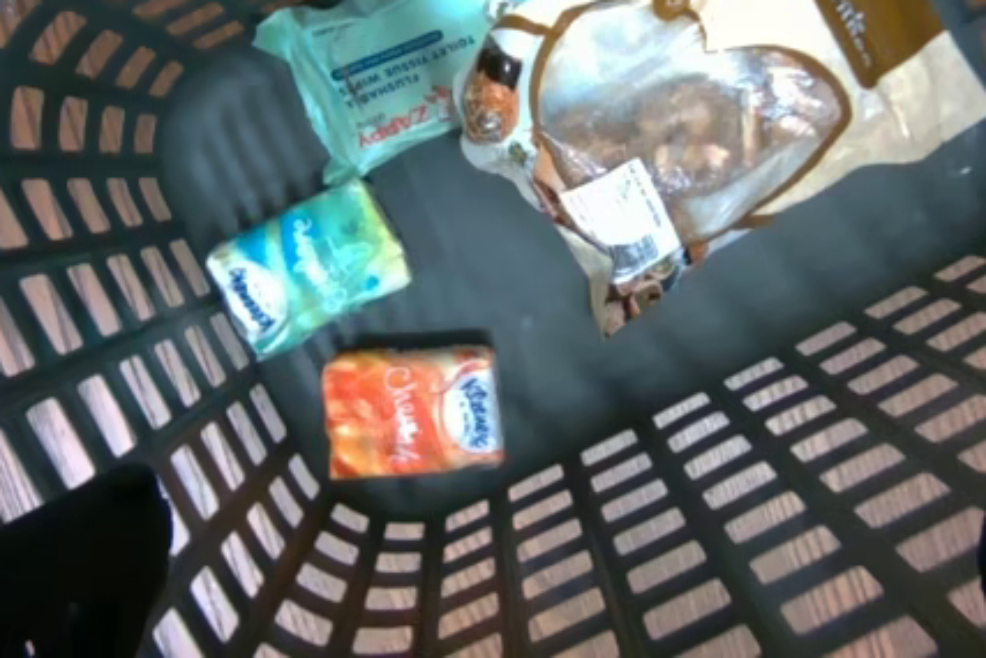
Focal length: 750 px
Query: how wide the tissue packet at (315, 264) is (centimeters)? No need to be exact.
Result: 5 cm
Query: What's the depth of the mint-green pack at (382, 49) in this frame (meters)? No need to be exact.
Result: 0.31 m
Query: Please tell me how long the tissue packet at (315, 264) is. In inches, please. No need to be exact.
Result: 3 in
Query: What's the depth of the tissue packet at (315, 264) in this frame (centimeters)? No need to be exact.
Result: 31 cm
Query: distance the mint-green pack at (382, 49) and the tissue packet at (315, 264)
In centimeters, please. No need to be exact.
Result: 9 cm
